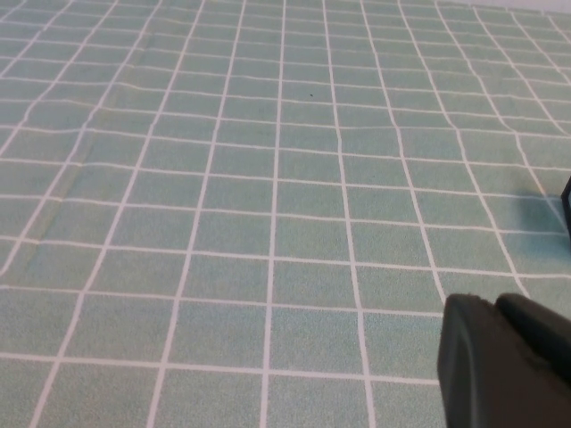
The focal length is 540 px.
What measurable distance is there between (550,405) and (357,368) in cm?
19.7

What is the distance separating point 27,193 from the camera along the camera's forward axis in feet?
1.121

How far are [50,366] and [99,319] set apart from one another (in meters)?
0.032

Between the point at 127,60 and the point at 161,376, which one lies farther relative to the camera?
the point at 127,60

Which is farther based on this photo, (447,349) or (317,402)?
(317,402)

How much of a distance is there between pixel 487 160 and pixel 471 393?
374mm

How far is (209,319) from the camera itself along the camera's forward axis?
0.275 metres

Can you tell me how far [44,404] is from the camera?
0.233 meters

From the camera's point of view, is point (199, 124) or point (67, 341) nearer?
point (67, 341)

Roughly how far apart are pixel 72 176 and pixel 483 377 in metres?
0.332

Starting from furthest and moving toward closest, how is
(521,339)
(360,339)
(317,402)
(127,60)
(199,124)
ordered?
(127,60), (199,124), (360,339), (317,402), (521,339)

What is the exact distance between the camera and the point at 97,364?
25.0 cm

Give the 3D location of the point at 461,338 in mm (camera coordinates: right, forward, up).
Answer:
(30, 91, -19)

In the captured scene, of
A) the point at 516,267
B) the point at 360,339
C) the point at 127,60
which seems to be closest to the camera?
the point at 360,339

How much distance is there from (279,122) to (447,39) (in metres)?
0.277

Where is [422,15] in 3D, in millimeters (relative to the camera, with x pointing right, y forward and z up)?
(168, 655, 254)

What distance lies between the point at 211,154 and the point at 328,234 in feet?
0.376

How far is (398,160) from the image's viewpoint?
0.405 meters

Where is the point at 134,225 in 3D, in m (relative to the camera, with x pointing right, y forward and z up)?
(-0.089, 0.326, 0.001)

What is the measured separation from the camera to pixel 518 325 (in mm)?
95

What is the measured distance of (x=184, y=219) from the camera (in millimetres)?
333

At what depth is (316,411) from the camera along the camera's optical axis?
241mm

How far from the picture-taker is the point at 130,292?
0.285 meters
